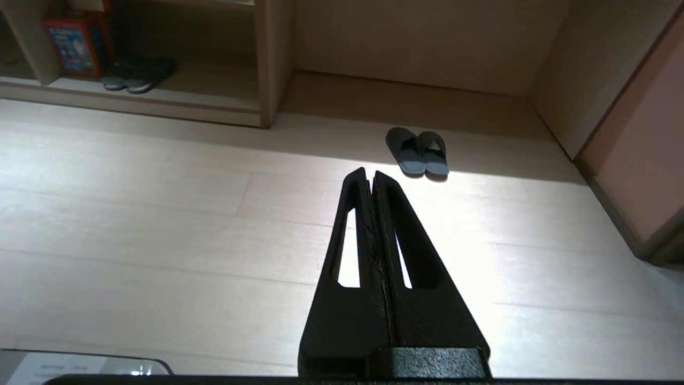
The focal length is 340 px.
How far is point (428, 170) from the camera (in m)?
1.181
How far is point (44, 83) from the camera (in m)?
1.221
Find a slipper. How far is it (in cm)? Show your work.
Location: (402, 139)
Endpoints: (394, 158), (418, 145)
Span in pixels = √((418 − 394)² + (158 − 145)²) = 27 px
Physical span ≈ 10.3 cm
Distance from the camera = focal length × physical span / span in pixels = 340 × 10.3 / 27 = 129.7 cm
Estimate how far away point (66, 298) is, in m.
0.750
